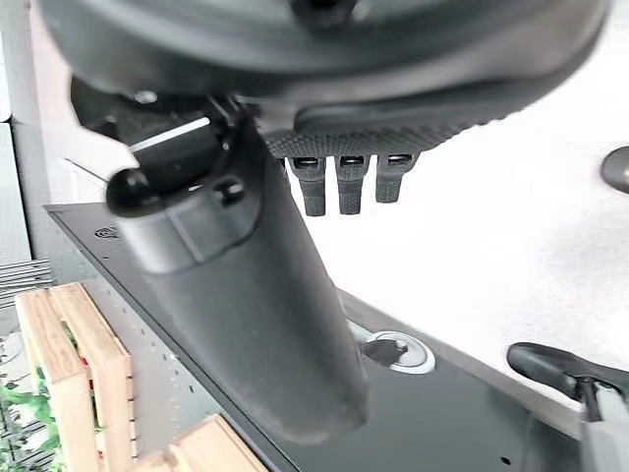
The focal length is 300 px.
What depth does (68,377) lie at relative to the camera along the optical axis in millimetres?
559

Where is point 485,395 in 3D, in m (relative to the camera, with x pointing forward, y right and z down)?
(0.498, 0.289, 0.258)

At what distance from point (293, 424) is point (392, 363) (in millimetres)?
514

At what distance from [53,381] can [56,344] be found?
0.329 feet

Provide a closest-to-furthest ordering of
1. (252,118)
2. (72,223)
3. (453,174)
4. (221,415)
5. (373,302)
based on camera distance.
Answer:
(252,118) → (221,415) → (453,174) → (373,302) → (72,223)

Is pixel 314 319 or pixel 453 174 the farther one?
pixel 453 174

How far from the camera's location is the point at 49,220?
92.7 centimetres

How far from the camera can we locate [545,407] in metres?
0.48

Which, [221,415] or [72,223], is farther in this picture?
[72,223]

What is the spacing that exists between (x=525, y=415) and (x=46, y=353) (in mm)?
884

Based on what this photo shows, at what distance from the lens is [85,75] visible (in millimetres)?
48

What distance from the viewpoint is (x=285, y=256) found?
0.06 m

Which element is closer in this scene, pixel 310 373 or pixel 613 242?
pixel 310 373

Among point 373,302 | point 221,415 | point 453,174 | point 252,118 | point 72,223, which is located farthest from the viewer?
point 72,223

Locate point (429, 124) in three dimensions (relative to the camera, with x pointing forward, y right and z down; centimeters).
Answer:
(6.2, 2.4, -2.5)

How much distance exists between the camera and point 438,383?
1.667 feet

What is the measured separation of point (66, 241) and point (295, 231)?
3.342 feet

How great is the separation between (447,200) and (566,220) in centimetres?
16.8

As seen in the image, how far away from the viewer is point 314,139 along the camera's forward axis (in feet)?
0.26

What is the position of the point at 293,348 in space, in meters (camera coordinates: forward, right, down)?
(0.066, -0.004, 0.023)

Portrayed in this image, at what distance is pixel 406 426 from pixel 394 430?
22 mm

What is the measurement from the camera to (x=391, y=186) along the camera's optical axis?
0.515 feet

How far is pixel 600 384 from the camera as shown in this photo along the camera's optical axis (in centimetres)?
41.9
